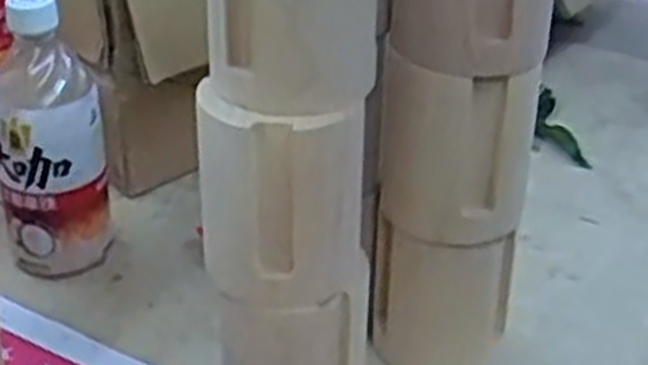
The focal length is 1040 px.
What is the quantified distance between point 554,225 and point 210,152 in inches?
13.86

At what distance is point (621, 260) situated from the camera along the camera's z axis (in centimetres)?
72.3

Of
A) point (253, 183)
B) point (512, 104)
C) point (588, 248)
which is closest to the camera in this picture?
point (253, 183)

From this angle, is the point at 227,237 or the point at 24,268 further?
the point at 24,268

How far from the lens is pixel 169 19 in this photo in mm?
675

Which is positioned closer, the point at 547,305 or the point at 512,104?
the point at 512,104

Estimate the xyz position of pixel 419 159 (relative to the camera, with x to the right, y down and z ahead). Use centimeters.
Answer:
(5.0, -1.2, 54.8)

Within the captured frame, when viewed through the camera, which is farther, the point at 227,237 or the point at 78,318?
the point at 78,318

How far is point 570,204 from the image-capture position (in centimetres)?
78.2

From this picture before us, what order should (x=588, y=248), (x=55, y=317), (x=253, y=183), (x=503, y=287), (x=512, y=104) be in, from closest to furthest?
(x=253, y=183), (x=512, y=104), (x=503, y=287), (x=55, y=317), (x=588, y=248)

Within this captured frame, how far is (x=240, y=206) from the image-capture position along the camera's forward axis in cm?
48.7

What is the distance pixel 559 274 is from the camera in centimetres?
70.6

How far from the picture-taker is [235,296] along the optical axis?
513mm

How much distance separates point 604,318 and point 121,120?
1.165ft

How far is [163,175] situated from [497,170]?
0.30m

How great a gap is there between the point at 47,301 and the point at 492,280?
0.29 m

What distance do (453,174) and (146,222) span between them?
0.915ft

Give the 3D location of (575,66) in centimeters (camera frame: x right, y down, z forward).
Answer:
(23.7, -11.0, 98.3)

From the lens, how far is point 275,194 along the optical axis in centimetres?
48.0

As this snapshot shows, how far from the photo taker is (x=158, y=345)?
0.65m

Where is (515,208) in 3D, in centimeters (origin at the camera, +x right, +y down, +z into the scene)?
(10.3, 1.4, 56.5)

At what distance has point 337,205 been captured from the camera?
0.49m

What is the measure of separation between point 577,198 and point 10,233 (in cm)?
41.3
